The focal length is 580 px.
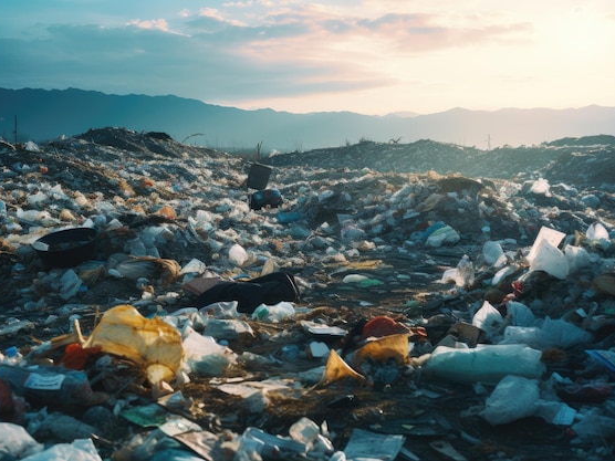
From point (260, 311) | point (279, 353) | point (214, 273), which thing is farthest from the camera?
point (214, 273)

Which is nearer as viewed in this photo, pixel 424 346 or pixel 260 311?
pixel 424 346

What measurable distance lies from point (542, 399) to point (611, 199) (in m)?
10.6

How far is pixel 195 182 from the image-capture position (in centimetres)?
1456

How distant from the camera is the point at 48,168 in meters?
10.9

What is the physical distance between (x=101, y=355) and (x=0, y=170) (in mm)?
9010

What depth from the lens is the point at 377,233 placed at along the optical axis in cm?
900

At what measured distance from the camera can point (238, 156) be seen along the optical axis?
87.5ft

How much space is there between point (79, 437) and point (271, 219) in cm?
806

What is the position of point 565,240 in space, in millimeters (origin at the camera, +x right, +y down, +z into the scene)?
(2277, 88, 5080)

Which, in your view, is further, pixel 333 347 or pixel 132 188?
pixel 132 188

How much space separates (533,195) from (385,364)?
367 inches

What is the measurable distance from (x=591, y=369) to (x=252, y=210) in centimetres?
839

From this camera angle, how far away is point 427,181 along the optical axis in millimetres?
10351

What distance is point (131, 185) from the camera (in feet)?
38.5

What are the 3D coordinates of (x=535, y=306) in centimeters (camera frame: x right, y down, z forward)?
(163, 54, 411)

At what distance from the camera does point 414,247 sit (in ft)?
26.9

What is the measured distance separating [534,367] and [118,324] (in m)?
2.06

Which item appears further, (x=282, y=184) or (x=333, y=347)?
(x=282, y=184)

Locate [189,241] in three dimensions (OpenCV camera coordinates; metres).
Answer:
(-1.37, 0.13, 6.77)

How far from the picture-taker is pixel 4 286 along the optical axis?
5553 millimetres

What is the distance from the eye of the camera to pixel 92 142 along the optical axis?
19.5 metres

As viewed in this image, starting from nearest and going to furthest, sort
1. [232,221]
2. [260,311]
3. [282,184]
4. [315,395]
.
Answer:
[315,395] → [260,311] → [232,221] → [282,184]
